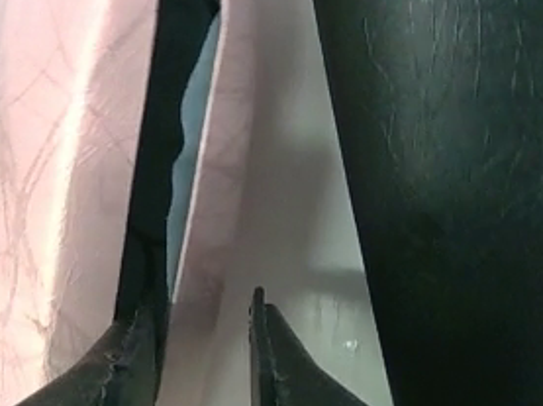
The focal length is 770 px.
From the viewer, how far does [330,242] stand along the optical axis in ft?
0.53

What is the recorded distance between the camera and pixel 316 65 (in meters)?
0.15

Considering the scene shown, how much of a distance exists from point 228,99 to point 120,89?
0.02 m

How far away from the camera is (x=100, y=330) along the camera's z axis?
0.422 feet

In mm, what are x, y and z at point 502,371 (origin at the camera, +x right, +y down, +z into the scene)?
(34, 25, 113)

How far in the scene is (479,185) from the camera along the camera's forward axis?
0.11m

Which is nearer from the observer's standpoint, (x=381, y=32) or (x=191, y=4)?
(x=381, y=32)

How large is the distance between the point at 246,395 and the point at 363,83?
93mm

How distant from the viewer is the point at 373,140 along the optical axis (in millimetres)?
116

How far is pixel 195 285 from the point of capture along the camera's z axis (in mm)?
142

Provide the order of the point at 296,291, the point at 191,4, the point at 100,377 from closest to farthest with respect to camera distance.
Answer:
the point at 100,377, the point at 191,4, the point at 296,291

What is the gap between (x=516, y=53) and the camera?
0.10m

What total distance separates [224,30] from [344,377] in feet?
0.27

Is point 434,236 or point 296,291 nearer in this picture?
point 434,236

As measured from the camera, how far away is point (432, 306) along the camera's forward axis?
0.12m

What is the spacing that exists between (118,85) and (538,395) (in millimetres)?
77

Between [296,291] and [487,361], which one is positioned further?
[296,291]

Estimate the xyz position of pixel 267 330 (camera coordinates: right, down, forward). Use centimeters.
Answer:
(-0.1, 2.1, 12.5)

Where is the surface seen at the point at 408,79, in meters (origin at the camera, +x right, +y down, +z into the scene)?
(0.019, -0.018, 0.111)

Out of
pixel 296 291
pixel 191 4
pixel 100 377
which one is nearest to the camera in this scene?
pixel 100 377

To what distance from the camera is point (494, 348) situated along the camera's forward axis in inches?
4.45

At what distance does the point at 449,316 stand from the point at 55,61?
0.240 feet
